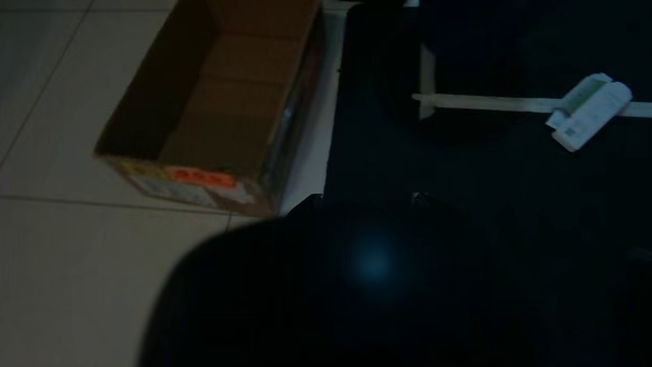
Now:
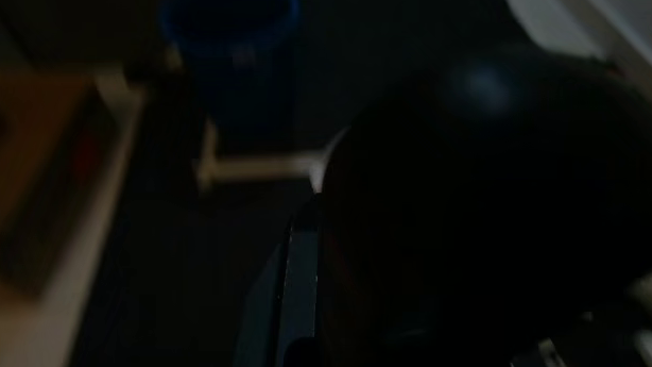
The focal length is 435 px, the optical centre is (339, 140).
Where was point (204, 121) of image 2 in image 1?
[418, 44]
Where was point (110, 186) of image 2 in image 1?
[328, 105]
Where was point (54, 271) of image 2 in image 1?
[285, 184]
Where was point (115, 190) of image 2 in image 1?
[333, 110]
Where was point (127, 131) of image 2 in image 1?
[337, 47]
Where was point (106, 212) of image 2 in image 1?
[327, 131]
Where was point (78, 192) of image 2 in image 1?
[302, 108]
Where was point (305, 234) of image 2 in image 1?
on the gripper
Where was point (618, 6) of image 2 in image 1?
out of view
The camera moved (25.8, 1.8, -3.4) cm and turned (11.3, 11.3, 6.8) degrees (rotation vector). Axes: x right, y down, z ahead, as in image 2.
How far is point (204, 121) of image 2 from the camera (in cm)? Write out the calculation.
Same point in image 1: (418, 44)
Lens distortion: small
Without the rotation = (418, 44) rotated by (-11.3, -11.3, -6.8) degrees = (324, 129)
Disparity in x = 324 - 204 = 120 px
Pixels from centre = 324 - 339 = -15 px
Depth = (focal length · move right - pixels from centre · move ahead) / disparity = (435 · 25.8 - (-15) · (-3.4)) / 120 = (11223 - 51) / 120 = 11172 / 120 = 93.1 cm
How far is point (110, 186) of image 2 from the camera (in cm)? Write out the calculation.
Same point in image 1: (328, 105)
Lens distortion: small
Without the rotation = (328, 105) rotated by (-11.3, -11.3, -6.8) degrees = (241, 198)
Disparity in x = 241 - 110 = 131 px
Pixels from centre = 241 - 339 = -98 px
Depth = (focal length · move right - pixels from centre · move ahead) / disparity = (435 · 25.8 - (-98) · (-3.4)) / 131 = (11223 - 333.2) / 131 = 10889.8 / 131 = 83.1 cm
